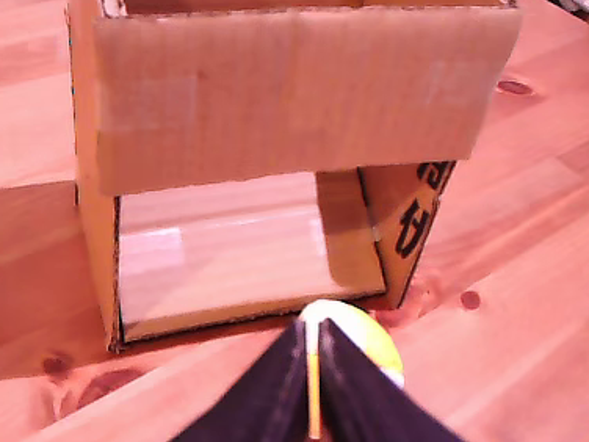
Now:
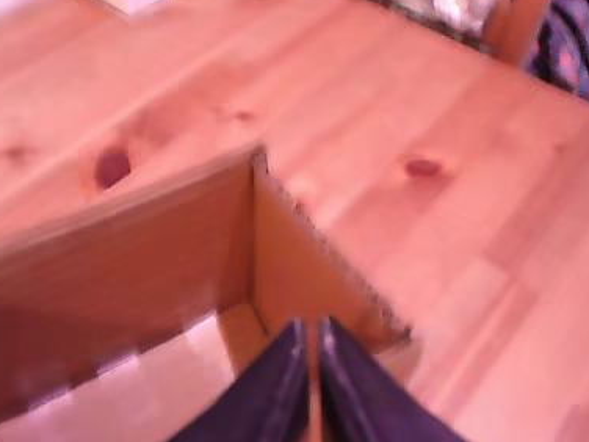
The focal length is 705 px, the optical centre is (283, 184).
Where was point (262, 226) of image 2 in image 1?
out of view
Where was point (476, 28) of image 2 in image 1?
[587, 7]
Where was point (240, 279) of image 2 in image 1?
hidden
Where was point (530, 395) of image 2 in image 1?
[583, 264]
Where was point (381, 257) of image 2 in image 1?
hidden
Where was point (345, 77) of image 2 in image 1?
hidden
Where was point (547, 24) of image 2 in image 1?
out of view
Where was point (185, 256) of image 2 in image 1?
out of view
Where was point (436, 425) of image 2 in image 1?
on the gripper
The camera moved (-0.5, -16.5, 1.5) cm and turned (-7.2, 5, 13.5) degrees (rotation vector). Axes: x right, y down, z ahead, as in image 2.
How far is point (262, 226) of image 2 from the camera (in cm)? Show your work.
In image 1: out of view, so can't triangulate
Estimated depth ~ 31.6 cm
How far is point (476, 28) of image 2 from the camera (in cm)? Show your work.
In image 1: (587, 7)
Lens distortion: small
Without the rotation = (587, 7) rotated by (7.2, -5, -13.5) degrees = (469, -144)
Shift in y = -144 - 28 = -172 px
Pixels from centre = -144 - 184 = -328 px
Depth = (focal length * move down - pixels from centre * move ahead) / shift = (705 * (-16.5) - (-328) * 1.5) / (-172) = (-11632.5 - (-492)) / (-172) = -11140.5 / (-172) = 64.8 cm
